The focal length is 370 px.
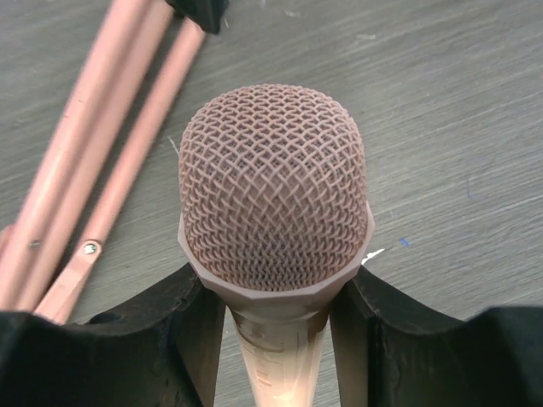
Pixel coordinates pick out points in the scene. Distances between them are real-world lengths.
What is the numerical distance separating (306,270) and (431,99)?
0.670 feet

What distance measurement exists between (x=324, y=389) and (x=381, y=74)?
0.226 m

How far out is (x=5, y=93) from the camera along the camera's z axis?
23.1 cm

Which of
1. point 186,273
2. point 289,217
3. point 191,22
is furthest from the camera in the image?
point 191,22

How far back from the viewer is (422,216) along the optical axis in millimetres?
249

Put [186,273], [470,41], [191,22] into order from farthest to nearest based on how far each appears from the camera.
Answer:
[470,41], [191,22], [186,273]

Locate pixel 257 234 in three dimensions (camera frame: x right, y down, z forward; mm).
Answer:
(-3, 6, 72)

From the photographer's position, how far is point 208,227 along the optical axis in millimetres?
75

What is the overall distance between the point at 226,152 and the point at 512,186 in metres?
0.246

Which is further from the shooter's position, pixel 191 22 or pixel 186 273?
pixel 191 22

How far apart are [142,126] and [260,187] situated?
0.167 metres

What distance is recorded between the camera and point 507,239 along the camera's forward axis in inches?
9.95

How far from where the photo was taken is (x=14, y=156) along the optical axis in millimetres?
238

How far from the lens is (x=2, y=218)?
245mm

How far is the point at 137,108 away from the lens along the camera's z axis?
224 millimetres

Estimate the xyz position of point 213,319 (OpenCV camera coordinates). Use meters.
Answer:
(-0.018, 0.036, 0.115)

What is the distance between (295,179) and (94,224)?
18.8cm

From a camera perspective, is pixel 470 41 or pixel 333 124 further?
pixel 470 41

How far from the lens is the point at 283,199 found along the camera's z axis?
7.0cm

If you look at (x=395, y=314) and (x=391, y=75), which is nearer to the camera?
(x=395, y=314)

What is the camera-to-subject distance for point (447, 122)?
23.8 centimetres

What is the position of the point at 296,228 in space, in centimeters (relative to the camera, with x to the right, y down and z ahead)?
(0.5, 0.5, 7.1)

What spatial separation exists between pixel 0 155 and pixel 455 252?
0.308 metres
